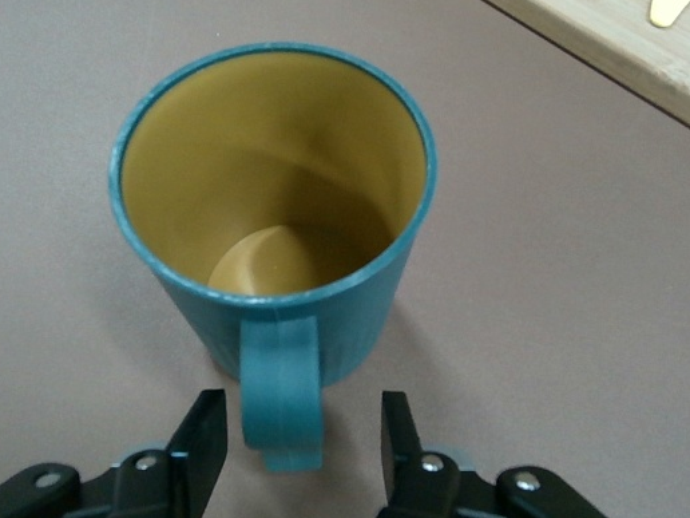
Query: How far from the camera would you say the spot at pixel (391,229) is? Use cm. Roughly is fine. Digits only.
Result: 18
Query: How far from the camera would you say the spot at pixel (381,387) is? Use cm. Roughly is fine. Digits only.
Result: 20
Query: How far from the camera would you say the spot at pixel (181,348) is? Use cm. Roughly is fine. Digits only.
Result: 21
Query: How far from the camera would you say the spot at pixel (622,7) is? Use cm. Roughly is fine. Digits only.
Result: 29
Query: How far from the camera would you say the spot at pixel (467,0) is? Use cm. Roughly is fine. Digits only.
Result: 32
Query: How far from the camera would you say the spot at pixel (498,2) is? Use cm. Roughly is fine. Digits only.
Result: 31
